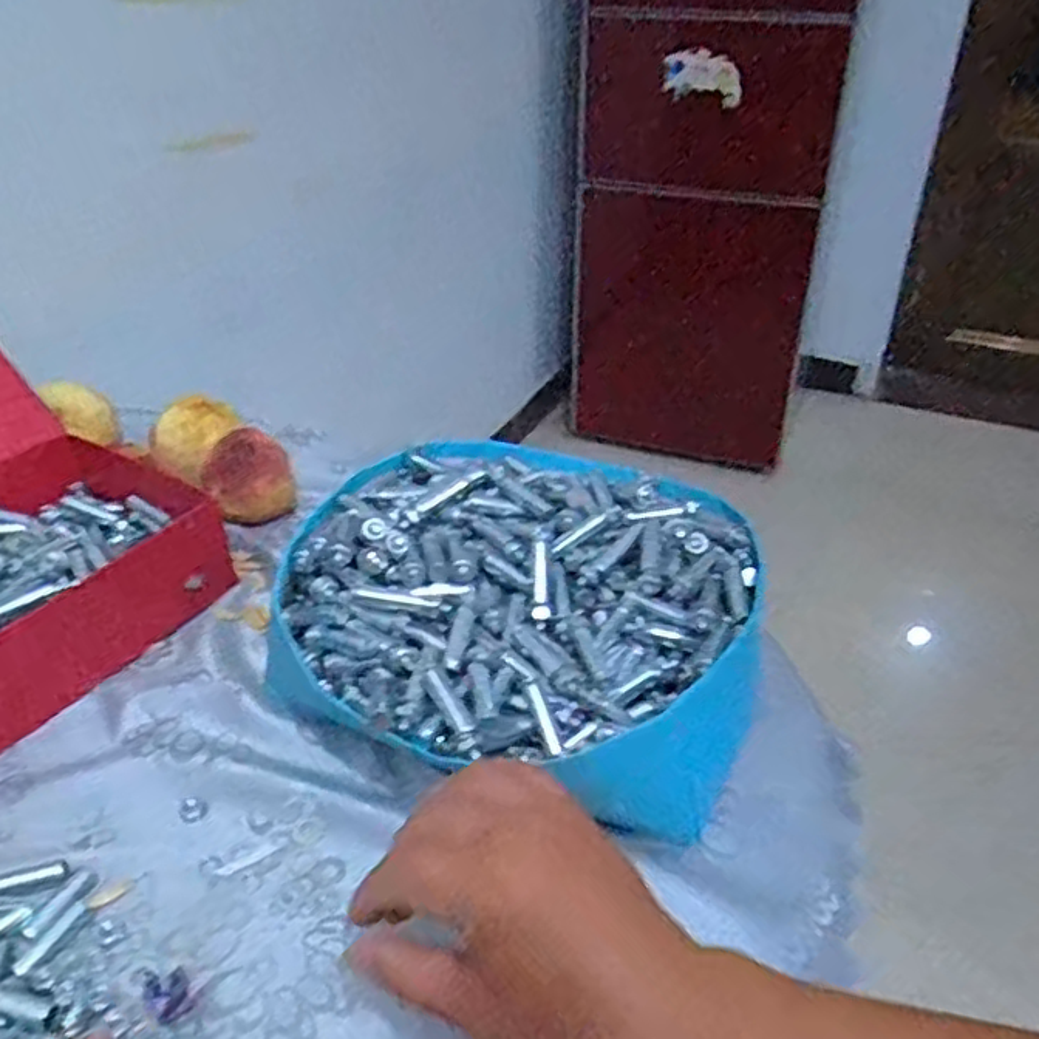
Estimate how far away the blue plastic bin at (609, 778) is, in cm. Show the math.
Endpoints: (292, 536), (756, 692)
Real span ≈ 30.7 cm
Span in pixels = sqrt((756 - 292)^2 + (692 - 536)^2) = 490 px
Focal length ≈ 890 px
Distance = focal length * real span / span in pixels = 890 * 30.7 / 490 = 55.8 cm
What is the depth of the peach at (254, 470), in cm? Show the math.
Endpoints: (249, 426), (249, 525)
Real span ≈ 7.9 cm
Span in pixels = 525 - 426 = 99 px
Distance = focal length * real span / span in pixels = 890 * 7.9 / 99 = 71.0 cm
